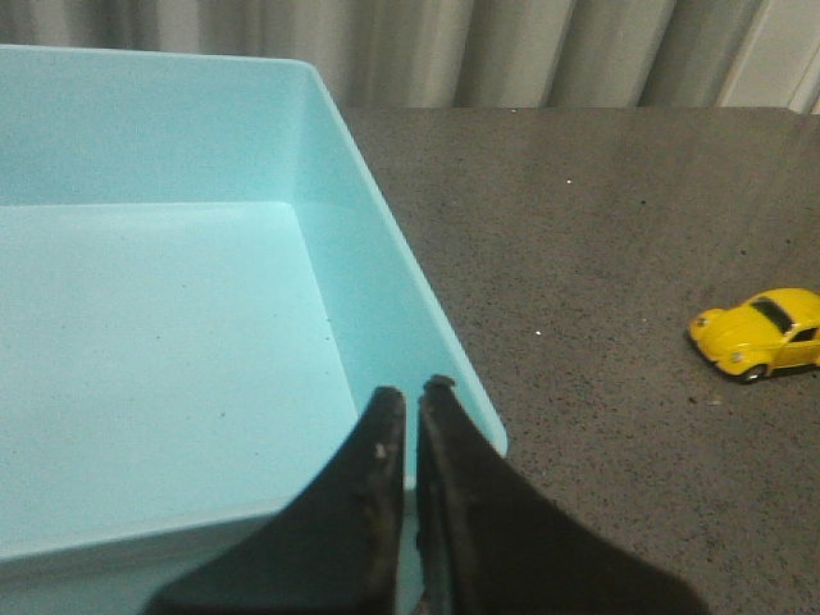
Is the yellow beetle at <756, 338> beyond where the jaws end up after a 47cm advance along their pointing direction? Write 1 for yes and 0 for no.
0

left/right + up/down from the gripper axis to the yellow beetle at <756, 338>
8.0in right and 3.5in down.

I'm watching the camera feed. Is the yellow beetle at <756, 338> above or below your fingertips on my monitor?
Above.

